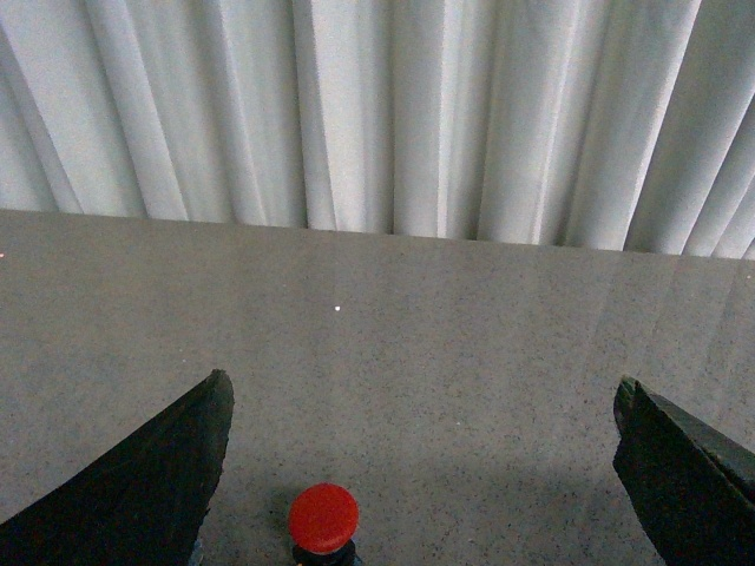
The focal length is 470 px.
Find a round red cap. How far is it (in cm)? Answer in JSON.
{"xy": [325, 517], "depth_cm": 25.3}
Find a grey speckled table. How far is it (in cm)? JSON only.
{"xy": [448, 355], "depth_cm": 48.6}
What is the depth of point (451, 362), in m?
0.48
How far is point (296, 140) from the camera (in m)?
0.68
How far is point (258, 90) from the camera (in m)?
0.65
